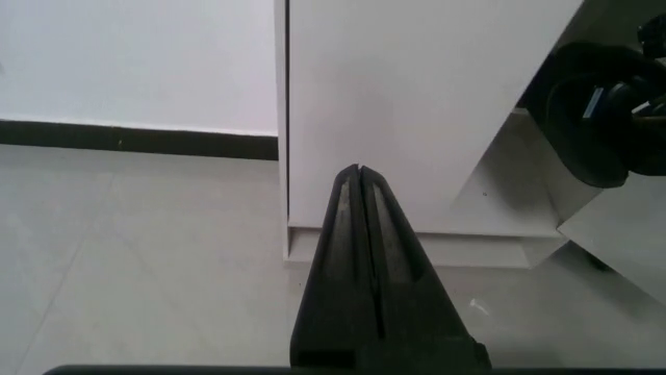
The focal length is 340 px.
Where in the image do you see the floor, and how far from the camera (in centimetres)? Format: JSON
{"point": [125, 260], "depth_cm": 65}
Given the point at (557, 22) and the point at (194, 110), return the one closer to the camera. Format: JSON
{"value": "point at (557, 22)"}
